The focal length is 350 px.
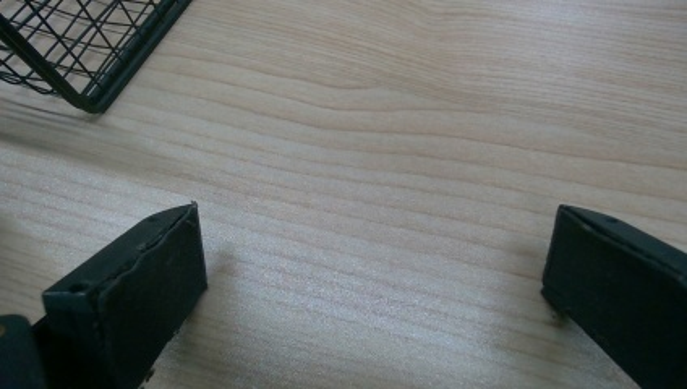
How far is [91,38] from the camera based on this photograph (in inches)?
5.42

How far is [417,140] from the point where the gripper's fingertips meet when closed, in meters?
0.03

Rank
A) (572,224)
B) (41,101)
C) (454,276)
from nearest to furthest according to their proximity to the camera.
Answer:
(572,224), (454,276), (41,101)

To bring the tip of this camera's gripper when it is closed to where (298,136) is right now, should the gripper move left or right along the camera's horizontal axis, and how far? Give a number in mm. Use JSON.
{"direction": "left", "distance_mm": 24}

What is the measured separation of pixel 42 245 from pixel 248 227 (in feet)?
0.20

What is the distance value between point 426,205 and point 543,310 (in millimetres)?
41

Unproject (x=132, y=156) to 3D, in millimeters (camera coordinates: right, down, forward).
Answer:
(-69, -12, 115)

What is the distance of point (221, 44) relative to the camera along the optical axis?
13.8 cm

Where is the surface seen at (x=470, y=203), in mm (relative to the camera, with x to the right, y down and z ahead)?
(39, 3, 106)

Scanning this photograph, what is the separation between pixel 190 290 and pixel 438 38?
0.13 m

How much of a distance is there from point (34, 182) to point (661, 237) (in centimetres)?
19.1

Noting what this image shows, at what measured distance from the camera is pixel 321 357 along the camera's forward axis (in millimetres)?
88

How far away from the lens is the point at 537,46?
0.14m

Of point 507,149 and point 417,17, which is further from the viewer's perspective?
point 417,17

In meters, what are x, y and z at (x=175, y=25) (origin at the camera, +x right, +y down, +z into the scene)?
(-0.068, -0.069, 0.143)

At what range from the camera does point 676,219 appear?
104 millimetres

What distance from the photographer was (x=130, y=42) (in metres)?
0.13

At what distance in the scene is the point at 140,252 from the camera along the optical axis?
62 mm

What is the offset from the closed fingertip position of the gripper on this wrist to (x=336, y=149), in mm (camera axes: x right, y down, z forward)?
(-11, -21, 3)

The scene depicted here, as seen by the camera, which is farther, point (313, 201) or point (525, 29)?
point (525, 29)

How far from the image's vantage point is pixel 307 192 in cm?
10.8

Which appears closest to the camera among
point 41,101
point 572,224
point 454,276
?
point 572,224

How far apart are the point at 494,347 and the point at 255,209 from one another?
7.5 centimetres

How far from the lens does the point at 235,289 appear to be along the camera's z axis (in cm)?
9.5

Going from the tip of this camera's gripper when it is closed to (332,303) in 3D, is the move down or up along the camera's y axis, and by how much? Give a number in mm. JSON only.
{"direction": "down", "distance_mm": 23}

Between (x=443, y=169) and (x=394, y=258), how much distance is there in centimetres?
3.4
